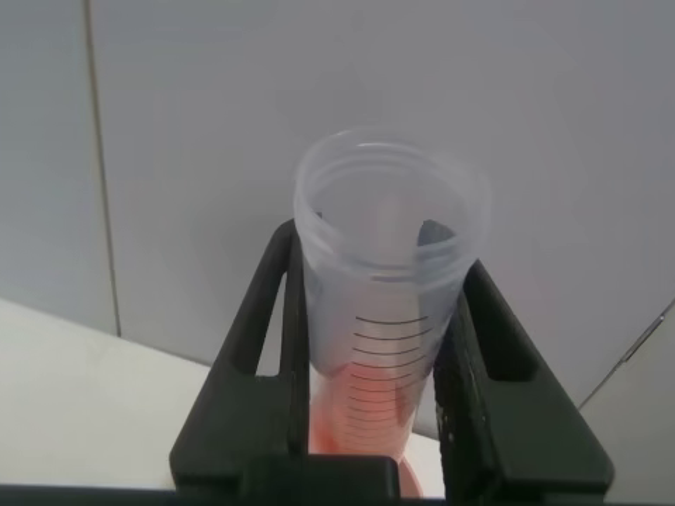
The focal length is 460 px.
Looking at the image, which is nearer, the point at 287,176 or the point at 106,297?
the point at 287,176

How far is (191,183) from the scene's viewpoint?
1.032ft

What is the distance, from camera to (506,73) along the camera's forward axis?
0.240 m

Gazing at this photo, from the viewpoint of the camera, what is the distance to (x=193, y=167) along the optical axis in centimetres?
30.7

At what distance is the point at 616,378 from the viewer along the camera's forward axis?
336mm

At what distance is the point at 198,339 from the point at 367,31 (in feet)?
0.949

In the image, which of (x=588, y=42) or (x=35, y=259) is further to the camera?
(x=35, y=259)

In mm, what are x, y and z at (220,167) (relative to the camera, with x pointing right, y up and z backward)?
(-78, 56, -303)

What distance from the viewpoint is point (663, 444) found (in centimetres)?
36.1

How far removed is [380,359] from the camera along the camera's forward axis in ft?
0.334

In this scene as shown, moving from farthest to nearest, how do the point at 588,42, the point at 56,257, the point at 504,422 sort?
the point at 56,257 > the point at 588,42 > the point at 504,422

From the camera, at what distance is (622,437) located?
14.45 inches

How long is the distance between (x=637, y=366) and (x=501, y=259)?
0.134 meters

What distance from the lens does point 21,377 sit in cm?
37.9

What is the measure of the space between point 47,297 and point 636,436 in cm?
52.3

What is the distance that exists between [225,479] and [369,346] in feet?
0.151

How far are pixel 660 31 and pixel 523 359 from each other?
0.220 m

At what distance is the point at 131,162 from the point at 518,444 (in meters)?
0.316

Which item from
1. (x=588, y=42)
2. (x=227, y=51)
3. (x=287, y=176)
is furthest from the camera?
(x=287, y=176)

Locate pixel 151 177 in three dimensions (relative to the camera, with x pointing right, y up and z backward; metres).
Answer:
(-0.131, 0.053, -0.319)

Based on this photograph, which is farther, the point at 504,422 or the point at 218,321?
the point at 218,321

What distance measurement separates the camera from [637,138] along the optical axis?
24.5 centimetres

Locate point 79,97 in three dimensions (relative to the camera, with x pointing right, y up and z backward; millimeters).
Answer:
(-169, 102, -296)
